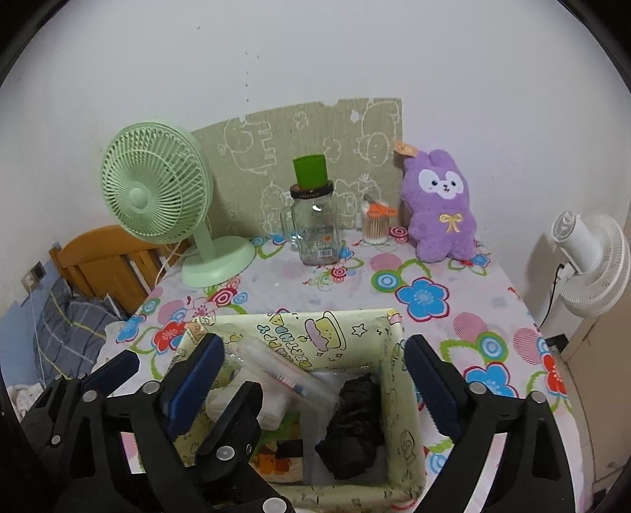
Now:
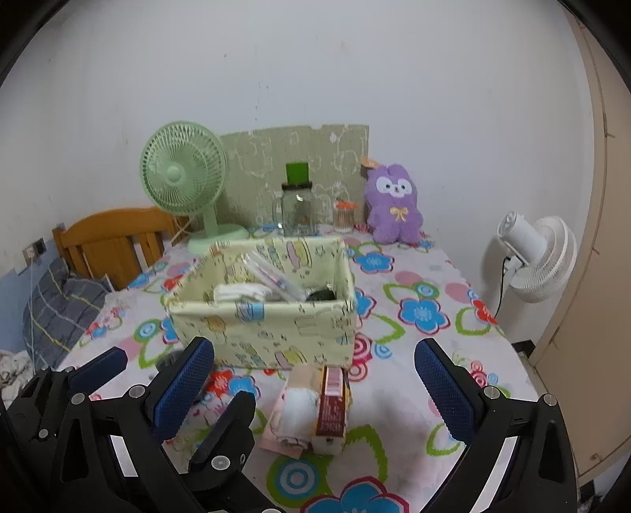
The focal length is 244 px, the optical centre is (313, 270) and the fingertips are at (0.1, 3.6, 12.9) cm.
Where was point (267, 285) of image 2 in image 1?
[280, 392]
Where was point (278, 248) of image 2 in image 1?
[291, 327]
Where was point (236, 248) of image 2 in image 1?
[229, 328]
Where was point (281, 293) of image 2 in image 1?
[302, 400]
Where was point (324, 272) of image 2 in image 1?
[364, 352]
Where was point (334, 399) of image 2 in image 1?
out of view
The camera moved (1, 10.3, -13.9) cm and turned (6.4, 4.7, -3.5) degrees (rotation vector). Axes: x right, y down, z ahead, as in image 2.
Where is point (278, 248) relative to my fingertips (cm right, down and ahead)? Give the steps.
Match in image 1: (291, 327)
Lens distortion: small
With the camera's turn undone = (291, 327) rotated by (-6.4, -4.7, 3.5) degrees = (265, 355)
Parallax in y = 355 - 248 = 107 px
Pixels from centre = 355 - 270 = 85 px
Depth = (focal length * move down - pixels from centre * move ahead) / parallax = (244 * 10.3 - 85 * (-13.9)) / 107 = (2513.2 - (-1181.5)) / 107 = 3694.7 / 107 = 34.5 cm
Right of the camera ~ -5.1 cm
Down from the camera ~ -3.2 cm
From the fingertips = (right, down, depth) - fingertips = (-5.1, -3.2, 34.5) - (0.1, 3.6, 12.9) = (-5.2, -6.8, 21.6) cm
Between the fingers? no
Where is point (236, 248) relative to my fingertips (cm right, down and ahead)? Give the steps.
Match in image 1: (229, 328)
Lens distortion: small
With the camera's turn undone = (229, 328) rotated by (-6.4, -4.7, 3.5) degrees = (198, 354)
Parallax in y = 354 - 248 = 106 px
Pixels from centre = 354 - 270 = 84 px
Depth = (focal length * move down - pixels from centre * move ahead) / parallax = (244 * 10.3 - 84 * (-13.9)) / 106 = (2513.2 - (-1167.6)) / 106 = 3680.8 / 106 = 34.7 cm
Right of the camera ~ -11.4 cm
Down from the camera ~ -3.2 cm
From the fingertips = (right, down, depth) - fingertips = (-11.4, -3.2, 34.7) - (0.1, 3.6, 12.9) = (-11.5, -6.8, 21.8) cm
Between the fingers? no
